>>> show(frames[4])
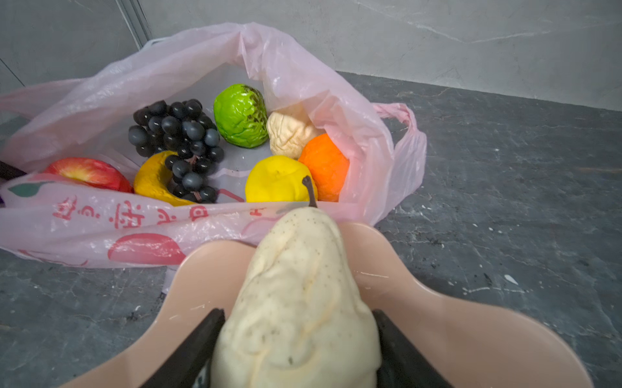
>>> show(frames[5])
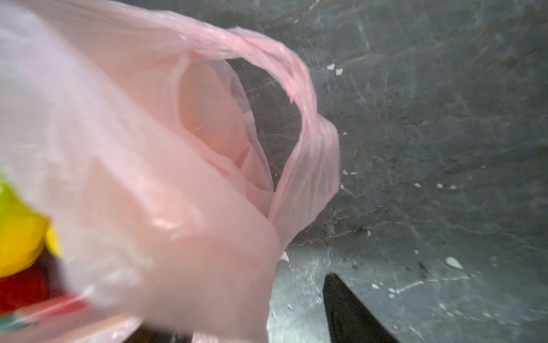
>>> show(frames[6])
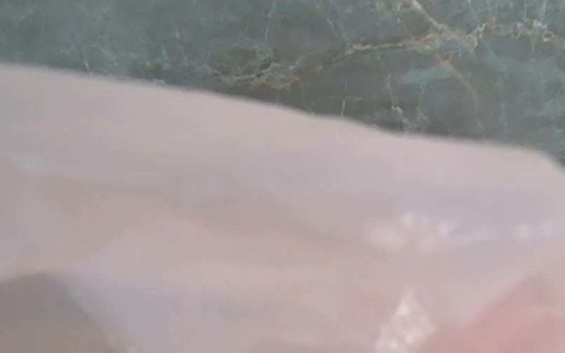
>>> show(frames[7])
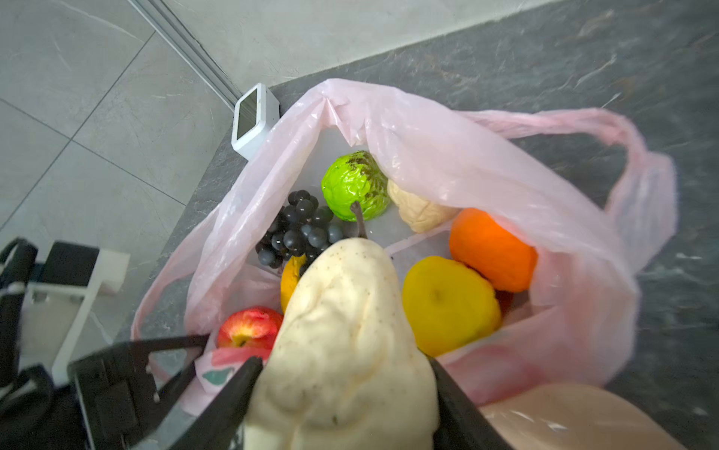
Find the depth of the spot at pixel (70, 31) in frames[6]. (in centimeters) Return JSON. {"answer_cm": 19.6}
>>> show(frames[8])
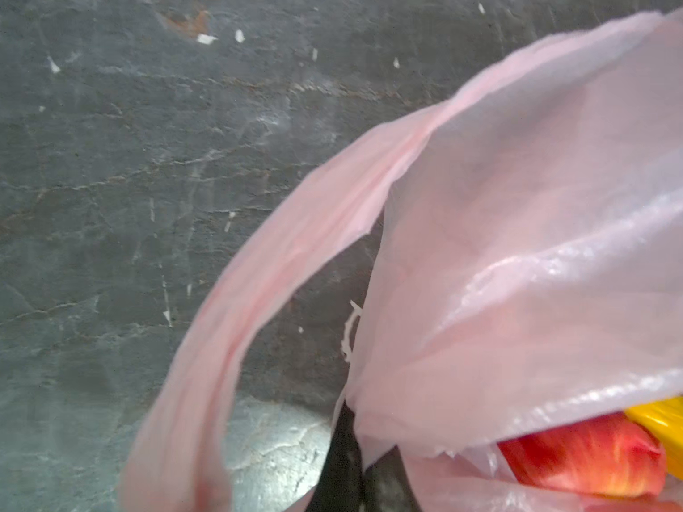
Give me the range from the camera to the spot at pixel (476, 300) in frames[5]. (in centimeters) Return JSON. {"answer_cm": 12.2}
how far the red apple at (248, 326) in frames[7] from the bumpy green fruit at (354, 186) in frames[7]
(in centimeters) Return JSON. {"answer_cm": 15.0}
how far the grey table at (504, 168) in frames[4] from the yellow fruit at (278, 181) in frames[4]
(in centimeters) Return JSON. {"answer_cm": 28.2}
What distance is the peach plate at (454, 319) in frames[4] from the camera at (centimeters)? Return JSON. {"answer_cm": 11.8}
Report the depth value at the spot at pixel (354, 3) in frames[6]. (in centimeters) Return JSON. {"answer_cm": 18.4}
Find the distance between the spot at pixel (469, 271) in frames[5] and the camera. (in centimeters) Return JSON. {"answer_cm": 12.4}
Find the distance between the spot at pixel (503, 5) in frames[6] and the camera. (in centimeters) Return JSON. {"answer_cm": 17.5}
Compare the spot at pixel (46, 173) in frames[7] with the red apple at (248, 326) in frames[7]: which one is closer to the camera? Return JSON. {"answer": "red apple at (248, 326) in frames[7]"}
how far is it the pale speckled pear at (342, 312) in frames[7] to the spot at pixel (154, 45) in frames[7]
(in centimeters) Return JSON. {"answer_cm": 69.2}
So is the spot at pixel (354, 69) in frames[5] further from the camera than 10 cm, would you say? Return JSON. {"answer": true}
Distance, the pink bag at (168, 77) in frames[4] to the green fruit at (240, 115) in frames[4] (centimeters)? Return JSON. {"answer_cm": 7.7}
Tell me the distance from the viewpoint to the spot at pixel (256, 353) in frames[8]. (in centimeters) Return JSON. {"answer_cm": 13.3}
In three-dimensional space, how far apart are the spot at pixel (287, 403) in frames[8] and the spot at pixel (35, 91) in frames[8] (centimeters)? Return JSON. {"answer_cm": 15.6}
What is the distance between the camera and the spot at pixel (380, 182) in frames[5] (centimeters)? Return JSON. {"answer_cm": 13.9}
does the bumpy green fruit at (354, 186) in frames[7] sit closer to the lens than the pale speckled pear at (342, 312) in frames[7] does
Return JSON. {"answer": false}
